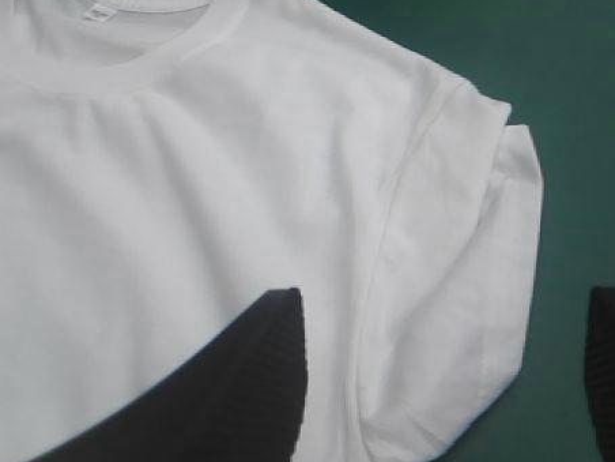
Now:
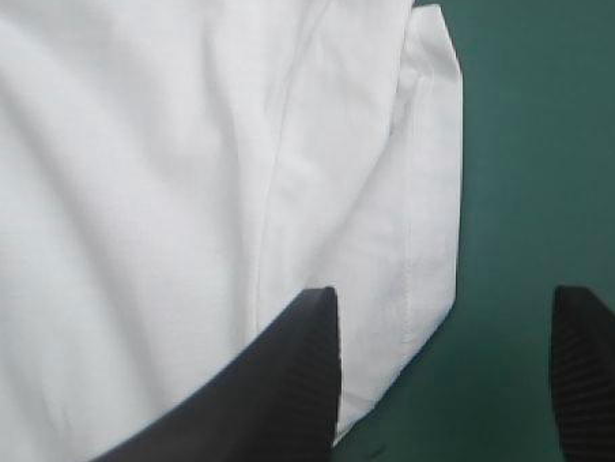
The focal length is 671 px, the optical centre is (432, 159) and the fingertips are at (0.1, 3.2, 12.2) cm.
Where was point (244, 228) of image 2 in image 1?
[354, 284]
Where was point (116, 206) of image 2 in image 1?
[247, 257]
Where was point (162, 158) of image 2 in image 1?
[291, 223]
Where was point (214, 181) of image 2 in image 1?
[332, 245]
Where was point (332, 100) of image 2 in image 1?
[434, 190]
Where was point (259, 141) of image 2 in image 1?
[371, 216]
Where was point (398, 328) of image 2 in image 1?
[474, 383]
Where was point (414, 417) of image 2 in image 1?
out of view
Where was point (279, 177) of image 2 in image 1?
[385, 247]
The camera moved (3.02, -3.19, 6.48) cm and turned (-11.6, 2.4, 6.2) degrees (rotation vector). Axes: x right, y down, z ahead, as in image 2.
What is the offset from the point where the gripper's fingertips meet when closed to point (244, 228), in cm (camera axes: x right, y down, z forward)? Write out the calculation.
Same point in image 1: (354, 284)
Lens distortion: small
Corrected for the turn = (354, 284) rotated by (11.6, -2.4, -6.2) degrees = (334, 156)
Disparity in x = 334 − 244 = 90 px
Pixels from centre = 334 − 432 = -98 px
Depth = (focal length × move right − pixels from centre × move ahead) / disparity = (671 × 3.02 − (-98) × 6.48) / 90 = (2026.42 − (-635.04)) / 90 = 2661.46 / 90 = 29.6 cm
Right of the camera = (x − centre x) × depth / focal length = (244 − 432) × 29.6 / 671 = -8.3 cm
Down from the camera = (y − centre y) × depth / focal length = (228 − 159) × 29.6 / 671 = 3.0 cm
Offset = (right, down, depth) − fingertips = (-8.3, 3.0, 29.6) − (0.1, 3.2, 12.2) = (-8.4, -0.2, 17.4) cm
Between the fingers? no
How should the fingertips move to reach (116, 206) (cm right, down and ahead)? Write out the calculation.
Same point in image 1: (247, 257)
Lens distortion: small
Corrected for the turn = (247, 257) rotated by (11.6, -2.4, -6.2) degrees = (223, 142)
Disparity in x = 223 − 116 = 107 px
Pixels from centre = 223 − 432 = -209 px
Depth = (focal length × move right − pixels from centre × move ahead) / disparity = (671 × 3.02 − (-209) × 6.48) / 107 = (2026.42 − (-1354.32)) / 107 = 3380.74 / 107 = 31.6 cm
Right of the camera ≈ -14.7 cm
Down from the camera ≈ 2.2 cm
Offset = (right, down, depth) − fingertips = (-14.7, 2.2, 31.6) − (0.1, 3.2, 12.2) = (-14.8, -1.0, 19.4) cm
Between the fingers? no
